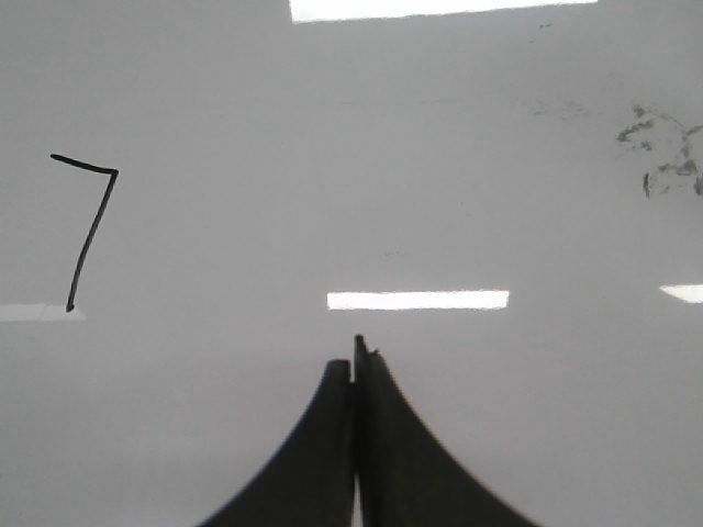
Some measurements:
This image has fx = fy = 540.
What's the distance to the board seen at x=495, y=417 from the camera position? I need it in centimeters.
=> Roughly 30.8 cm from the viewpoint.
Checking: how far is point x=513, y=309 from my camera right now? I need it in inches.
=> It's 12.4 in away.
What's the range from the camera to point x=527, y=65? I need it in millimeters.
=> Roughly 328 mm.
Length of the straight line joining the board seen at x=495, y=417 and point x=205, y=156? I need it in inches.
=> Estimated: 9.2 in.
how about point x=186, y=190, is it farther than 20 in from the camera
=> No
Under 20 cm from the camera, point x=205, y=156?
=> No
